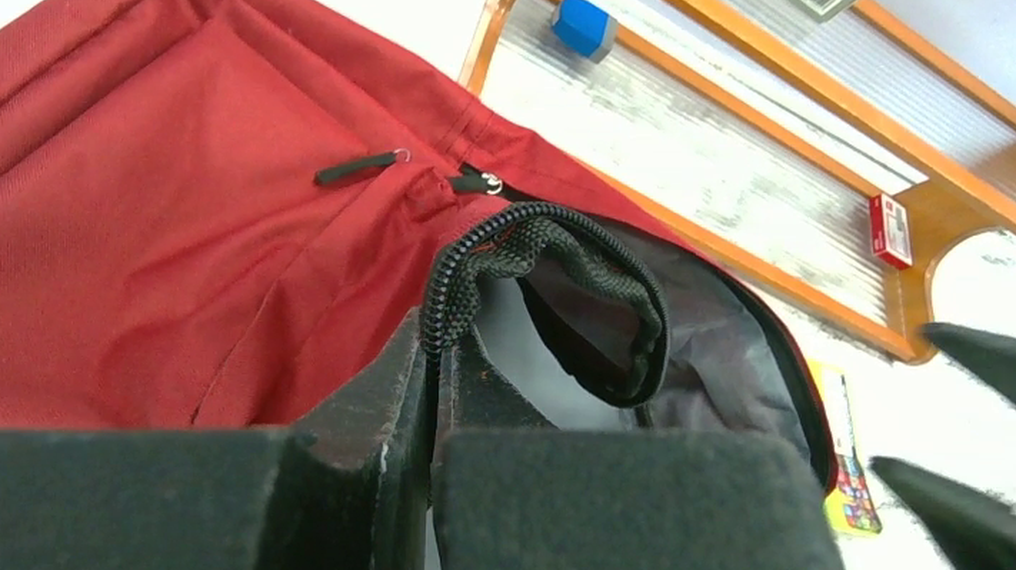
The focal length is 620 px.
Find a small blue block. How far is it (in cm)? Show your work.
Pixel: (585, 25)
Endpoints: (555, 12), (613, 44)
Span in the image = sqrt((613 - 555)^2 + (44 - 12)^2) = 66 px
True span: about 5.6 cm
Depth = focal length * true span / span in the image = 620 * 5.6 / 66 = 52.6 cm
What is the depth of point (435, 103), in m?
0.392
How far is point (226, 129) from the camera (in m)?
0.314
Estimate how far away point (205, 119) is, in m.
0.307
